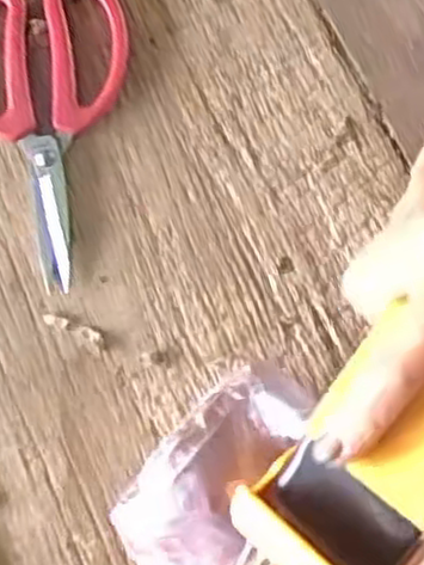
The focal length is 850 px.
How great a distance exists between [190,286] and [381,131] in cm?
15.1

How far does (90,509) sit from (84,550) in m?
0.02

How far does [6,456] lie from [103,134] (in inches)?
7.64

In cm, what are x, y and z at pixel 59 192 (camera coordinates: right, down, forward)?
(-9.1, -5.3, 50.3)

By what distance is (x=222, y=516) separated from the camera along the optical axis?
0.38 meters

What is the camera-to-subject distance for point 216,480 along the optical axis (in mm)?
380

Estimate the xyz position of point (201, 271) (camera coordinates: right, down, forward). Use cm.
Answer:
(-0.6, -0.7, 50.2)

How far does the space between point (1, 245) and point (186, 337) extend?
0.12 metres

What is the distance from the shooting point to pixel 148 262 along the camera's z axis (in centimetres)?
50.2

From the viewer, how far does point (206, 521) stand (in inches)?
14.82

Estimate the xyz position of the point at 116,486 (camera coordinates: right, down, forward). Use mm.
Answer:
(-54, 115, 488)

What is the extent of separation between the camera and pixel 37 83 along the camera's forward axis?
51.5cm

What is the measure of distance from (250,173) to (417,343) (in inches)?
9.57

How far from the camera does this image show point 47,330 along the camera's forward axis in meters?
0.49

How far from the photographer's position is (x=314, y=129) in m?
0.51

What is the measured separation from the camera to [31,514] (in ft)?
1.58

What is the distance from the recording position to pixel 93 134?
504 mm

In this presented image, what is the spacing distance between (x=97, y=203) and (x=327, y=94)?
6.15 inches
